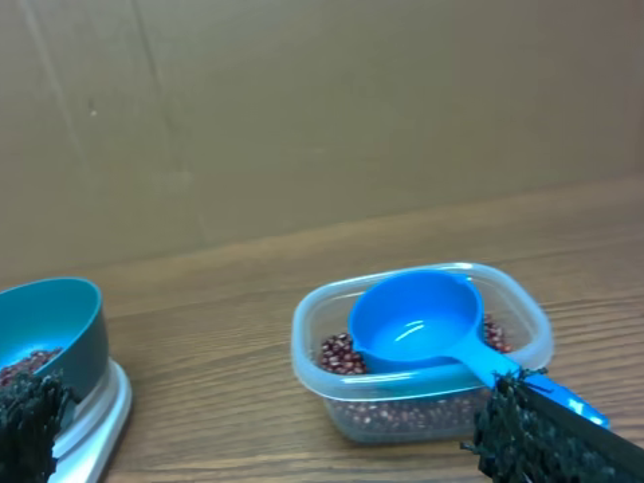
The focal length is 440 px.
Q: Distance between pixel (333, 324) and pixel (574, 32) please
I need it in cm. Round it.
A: approximately 48 cm
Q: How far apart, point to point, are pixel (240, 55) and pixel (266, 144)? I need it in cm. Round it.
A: approximately 12 cm
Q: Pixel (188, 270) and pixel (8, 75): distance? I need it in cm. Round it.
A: approximately 35 cm
